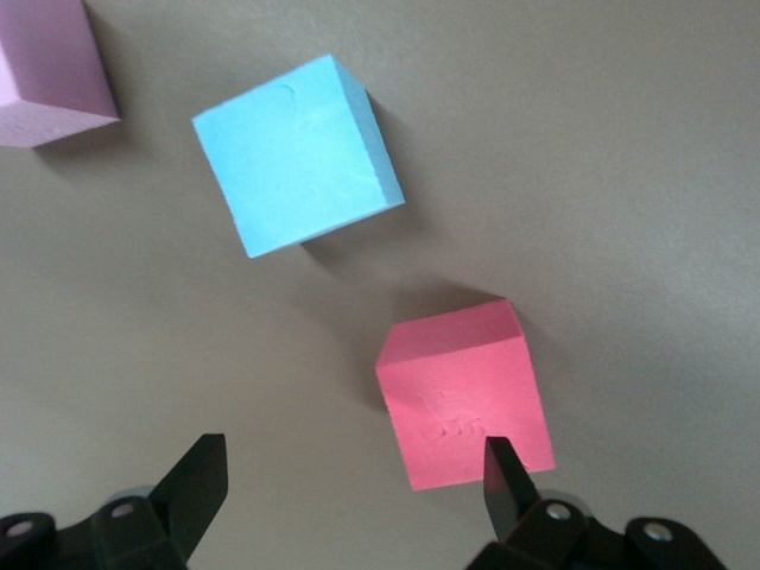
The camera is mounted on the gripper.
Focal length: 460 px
### Which way, right or left in the camera view, would the light blue block at x=296, y=156 need to slide to close the horizontal gap with the pink block at x=48, y=64?
[A] left [B] right
A

### After a horizontal flip of the picture, would the loose red block at x=463, y=392 sit further to the left or right than the pink block at x=48, y=64?
[A] left [B] right
A

### Picture a shutter sliding up over the image from the bottom. Which gets covered first: the light blue block at x=296, y=156 or the loose red block at x=463, y=392?
[A] the light blue block [B] the loose red block
B

### Trimming the image upward from its lower edge, which of the loose red block at x=463, y=392 or the light blue block at x=296, y=156 is the last to be trimmed off?
[A] the loose red block [B] the light blue block
B

